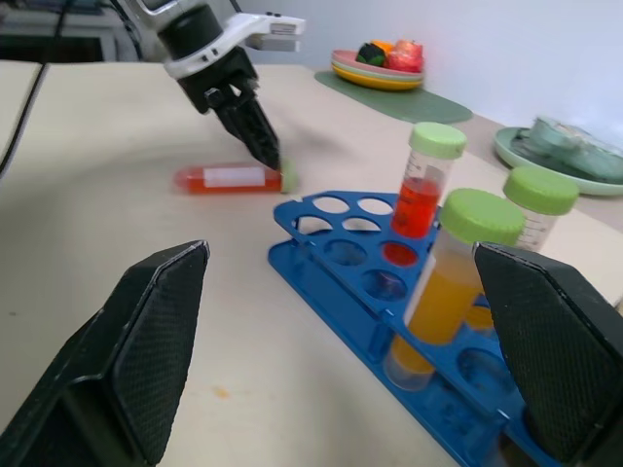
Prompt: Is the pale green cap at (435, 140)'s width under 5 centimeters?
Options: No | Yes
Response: Yes

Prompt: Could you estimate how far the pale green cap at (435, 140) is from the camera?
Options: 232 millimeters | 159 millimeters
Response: 232 millimeters

